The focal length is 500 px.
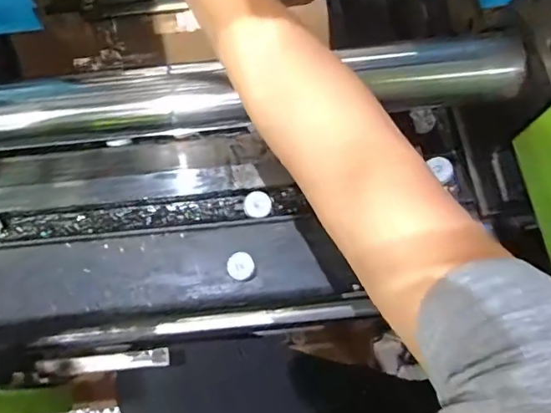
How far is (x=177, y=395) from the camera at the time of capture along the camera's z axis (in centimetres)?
54.0

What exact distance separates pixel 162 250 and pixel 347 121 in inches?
11.19

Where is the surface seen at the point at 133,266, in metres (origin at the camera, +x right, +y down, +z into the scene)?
(-0.158, 0.066, 0.542)

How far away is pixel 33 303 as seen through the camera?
0.530m

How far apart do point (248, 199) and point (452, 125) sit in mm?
257

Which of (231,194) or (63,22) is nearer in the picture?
(231,194)

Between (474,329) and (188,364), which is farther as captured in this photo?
(188,364)

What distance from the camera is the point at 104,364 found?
459mm

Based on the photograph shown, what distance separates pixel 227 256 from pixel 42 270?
0.209 meters

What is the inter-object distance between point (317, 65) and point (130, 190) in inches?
11.66

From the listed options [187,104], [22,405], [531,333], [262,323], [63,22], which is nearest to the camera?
[531,333]

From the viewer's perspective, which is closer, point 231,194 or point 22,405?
point 22,405

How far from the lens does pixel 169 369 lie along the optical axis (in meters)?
0.541

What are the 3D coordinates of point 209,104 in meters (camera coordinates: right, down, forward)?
(-0.068, -0.104, 0.506)

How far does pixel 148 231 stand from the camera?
552mm

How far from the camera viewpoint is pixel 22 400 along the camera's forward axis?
389 millimetres

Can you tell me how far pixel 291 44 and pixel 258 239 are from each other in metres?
0.252

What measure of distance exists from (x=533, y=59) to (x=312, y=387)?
0.375 m

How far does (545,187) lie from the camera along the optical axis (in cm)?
44.9

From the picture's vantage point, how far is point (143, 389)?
0.537 meters

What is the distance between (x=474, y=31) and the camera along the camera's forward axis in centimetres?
53.8

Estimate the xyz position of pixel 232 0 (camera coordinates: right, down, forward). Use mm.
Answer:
(-30, -142, 338)

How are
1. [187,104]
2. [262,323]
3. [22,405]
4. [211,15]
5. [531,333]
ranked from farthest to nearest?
[187,104] → [262,323] → [22,405] → [211,15] → [531,333]
